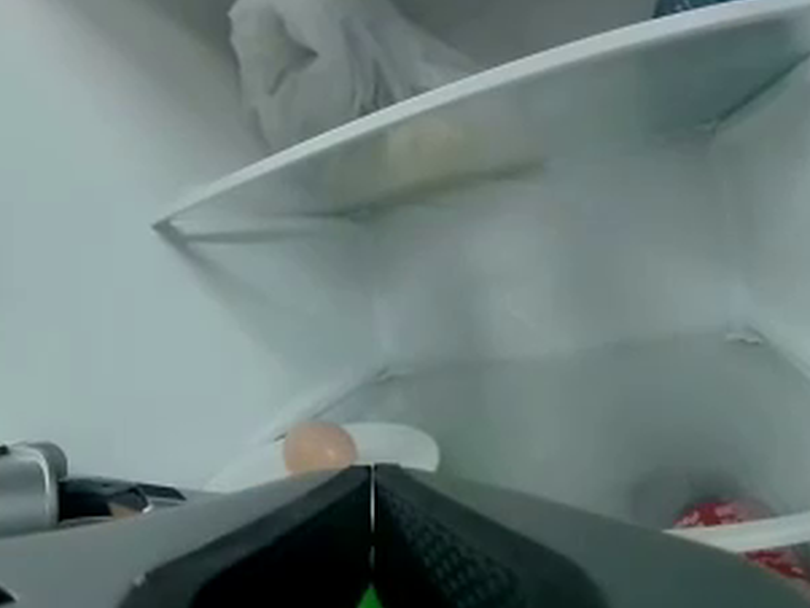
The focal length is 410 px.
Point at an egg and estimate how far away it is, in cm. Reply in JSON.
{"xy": [316, 450], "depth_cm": 22.9}
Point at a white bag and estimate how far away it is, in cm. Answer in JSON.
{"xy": [316, 44], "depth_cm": 28.2}
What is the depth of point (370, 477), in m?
0.100
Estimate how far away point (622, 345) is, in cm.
37.9
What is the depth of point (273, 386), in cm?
33.5
